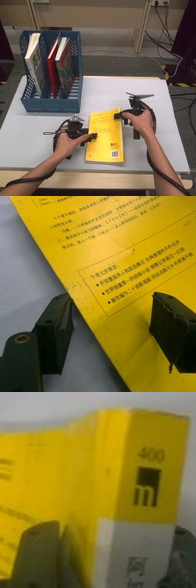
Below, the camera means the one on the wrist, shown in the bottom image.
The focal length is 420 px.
camera depth of the spot at (x=10, y=412):
0.212 m
straight-line distance the spot at (x=156, y=575) to the spot at (x=8, y=548):
0.089 m
nearer of the spot at (x=152, y=528) and the spot at (x=8, y=548):
The spot at (x=152, y=528)
farther from viewpoint the spot at (x=156, y=575) vs the spot at (x=183, y=503):
The spot at (x=183, y=503)
camera depth of the spot at (x=33, y=392):
0.207 m
